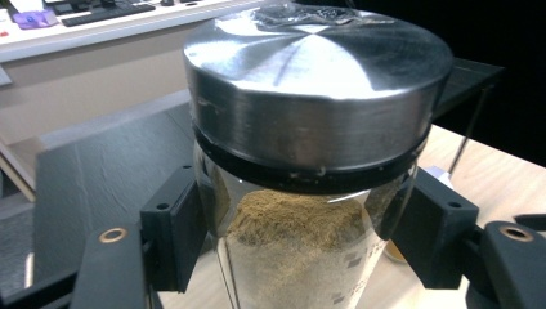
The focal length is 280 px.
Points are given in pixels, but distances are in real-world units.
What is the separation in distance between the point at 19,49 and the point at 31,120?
1.100ft

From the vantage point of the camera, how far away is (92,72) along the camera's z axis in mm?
1387

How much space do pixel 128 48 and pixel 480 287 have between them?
5.489ft

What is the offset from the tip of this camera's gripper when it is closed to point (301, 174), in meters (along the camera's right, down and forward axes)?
(-0.004, -0.004, -0.057)

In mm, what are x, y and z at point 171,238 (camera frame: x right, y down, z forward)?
(-26, 21, 70)

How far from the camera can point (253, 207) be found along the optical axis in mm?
64

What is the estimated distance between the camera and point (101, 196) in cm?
31.2

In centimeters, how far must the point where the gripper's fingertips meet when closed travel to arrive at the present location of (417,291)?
32.5

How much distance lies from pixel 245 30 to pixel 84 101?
1685mm

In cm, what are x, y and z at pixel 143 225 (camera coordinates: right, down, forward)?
(-3.3, 1.8, 7.0)

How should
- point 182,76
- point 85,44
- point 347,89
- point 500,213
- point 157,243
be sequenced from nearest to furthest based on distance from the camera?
point 347,89
point 157,243
point 500,213
point 85,44
point 182,76

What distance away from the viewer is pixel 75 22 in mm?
1368

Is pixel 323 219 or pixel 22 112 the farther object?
pixel 22 112

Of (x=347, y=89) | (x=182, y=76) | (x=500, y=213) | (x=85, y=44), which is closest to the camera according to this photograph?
(x=347, y=89)

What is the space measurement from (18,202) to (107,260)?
1.868 m

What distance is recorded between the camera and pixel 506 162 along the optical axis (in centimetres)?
52.5

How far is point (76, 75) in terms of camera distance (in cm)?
135.8

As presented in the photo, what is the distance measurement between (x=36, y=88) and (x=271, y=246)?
1.689 meters

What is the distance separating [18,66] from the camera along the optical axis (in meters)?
1.226

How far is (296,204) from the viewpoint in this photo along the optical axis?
0.198 ft

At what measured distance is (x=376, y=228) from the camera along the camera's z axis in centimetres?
6.9

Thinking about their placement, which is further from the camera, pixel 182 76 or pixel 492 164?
pixel 182 76

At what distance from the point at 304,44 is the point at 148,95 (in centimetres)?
172.1

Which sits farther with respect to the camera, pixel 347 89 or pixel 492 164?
pixel 492 164

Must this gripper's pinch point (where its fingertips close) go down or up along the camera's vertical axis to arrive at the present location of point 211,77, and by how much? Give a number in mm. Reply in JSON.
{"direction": "up", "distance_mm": 22}

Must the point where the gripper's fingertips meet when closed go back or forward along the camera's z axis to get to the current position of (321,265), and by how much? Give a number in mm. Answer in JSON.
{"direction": "back", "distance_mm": 44}

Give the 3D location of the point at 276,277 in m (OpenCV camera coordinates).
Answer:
(0.001, 0.032, 0.073)
